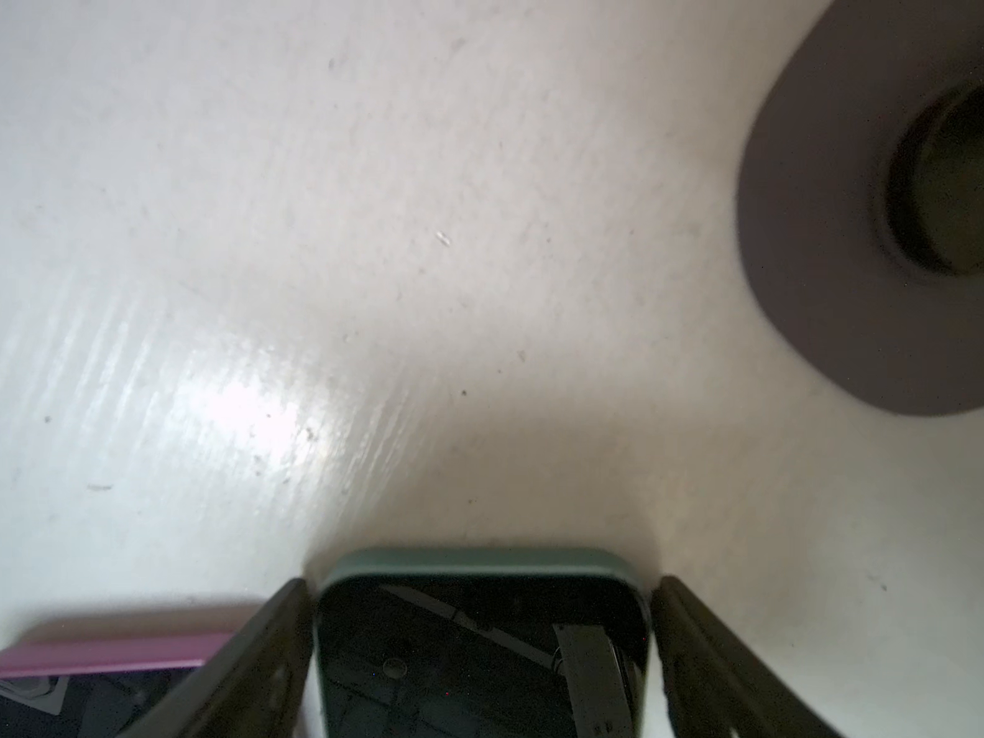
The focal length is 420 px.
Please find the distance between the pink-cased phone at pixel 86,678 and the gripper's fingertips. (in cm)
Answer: 8.5 cm, roughly.
